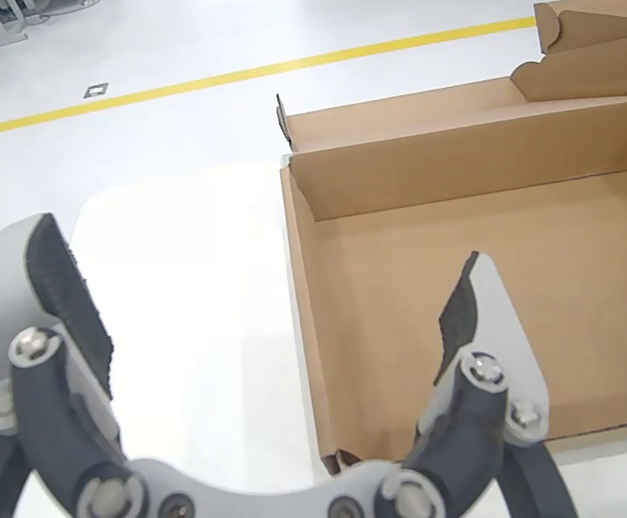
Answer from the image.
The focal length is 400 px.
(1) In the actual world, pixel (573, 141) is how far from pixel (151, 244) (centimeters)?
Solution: 37.5 cm
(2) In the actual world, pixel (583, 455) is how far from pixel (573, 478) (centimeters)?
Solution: 1.5 cm
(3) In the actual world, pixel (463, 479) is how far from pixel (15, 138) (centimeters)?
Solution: 236.2 cm
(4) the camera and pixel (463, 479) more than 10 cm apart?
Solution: No
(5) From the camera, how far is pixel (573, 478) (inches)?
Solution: 9.3 in
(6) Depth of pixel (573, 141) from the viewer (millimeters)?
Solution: 342 mm
